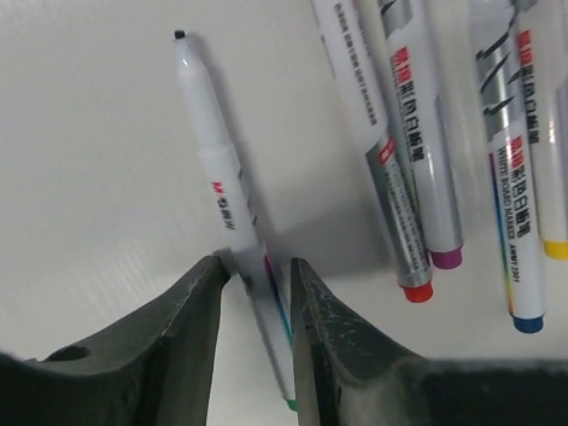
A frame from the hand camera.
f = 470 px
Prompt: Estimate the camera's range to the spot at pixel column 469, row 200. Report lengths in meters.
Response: approx. 0.137 meters

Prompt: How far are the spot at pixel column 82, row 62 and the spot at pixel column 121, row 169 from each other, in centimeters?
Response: approx. 3.0 centimeters

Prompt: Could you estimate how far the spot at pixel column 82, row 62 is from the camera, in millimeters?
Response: approx. 120 millimeters

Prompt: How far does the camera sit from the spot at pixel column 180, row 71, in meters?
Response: approx. 0.121 meters

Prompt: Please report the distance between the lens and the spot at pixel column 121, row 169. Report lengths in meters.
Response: approx. 0.133 meters

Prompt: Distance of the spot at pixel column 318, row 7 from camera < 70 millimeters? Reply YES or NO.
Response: NO

